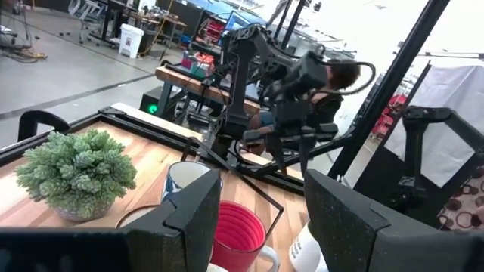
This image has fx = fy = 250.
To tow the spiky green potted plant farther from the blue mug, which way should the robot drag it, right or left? left
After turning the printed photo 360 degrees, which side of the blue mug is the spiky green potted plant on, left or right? left
